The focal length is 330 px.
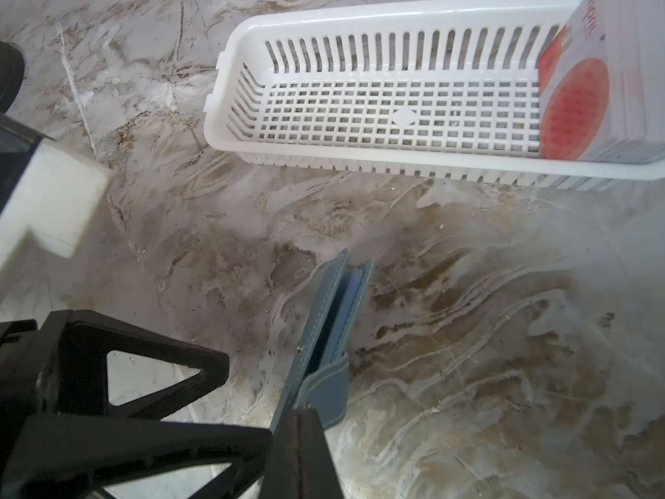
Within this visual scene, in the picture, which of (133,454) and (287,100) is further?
(287,100)

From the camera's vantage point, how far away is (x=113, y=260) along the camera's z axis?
266 mm

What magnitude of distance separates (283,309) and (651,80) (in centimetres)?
22.0

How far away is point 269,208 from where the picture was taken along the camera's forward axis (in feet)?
0.818

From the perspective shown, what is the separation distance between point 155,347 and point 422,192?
183mm

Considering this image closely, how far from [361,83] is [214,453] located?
0.245 meters

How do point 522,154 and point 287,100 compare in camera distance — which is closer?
point 522,154

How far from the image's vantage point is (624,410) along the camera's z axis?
18.6 centimetres

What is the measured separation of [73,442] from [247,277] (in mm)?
160

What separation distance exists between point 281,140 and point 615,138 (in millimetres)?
197

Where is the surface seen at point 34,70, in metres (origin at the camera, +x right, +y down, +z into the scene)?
(-0.349, -0.196, 0.349)

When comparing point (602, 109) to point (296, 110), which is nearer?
point (602, 109)

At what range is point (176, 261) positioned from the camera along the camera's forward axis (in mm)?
254

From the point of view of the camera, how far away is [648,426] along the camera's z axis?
183 millimetres

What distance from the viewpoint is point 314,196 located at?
24.5cm

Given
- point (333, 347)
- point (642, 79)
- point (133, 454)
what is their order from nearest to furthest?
1. point (133, 454)
2. point (333, 347)
3. point (642, 79)

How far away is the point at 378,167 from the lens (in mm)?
226

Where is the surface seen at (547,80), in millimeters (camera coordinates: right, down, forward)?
(133, -100, 219)

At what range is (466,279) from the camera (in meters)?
0.213

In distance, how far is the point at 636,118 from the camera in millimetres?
161

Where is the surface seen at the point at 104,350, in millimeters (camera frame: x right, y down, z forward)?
(-108, 45, 147)

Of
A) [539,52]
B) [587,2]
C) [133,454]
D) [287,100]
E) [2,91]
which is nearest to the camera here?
[133,454]

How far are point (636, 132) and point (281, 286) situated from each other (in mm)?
200
